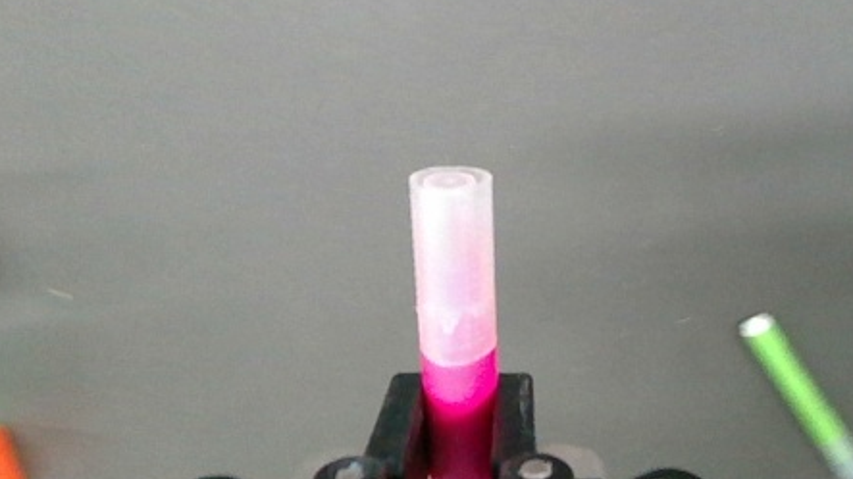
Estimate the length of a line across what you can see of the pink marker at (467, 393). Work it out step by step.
Actual span ≈ 1.4 cm
Edges: (426, 395), (496, 393)
Span in pixels = sqrt((496 - 426)^2 + (395 - 393)^2) = 70 px
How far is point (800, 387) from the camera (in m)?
0.467
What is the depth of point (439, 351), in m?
0.141
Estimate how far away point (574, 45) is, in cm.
42.8
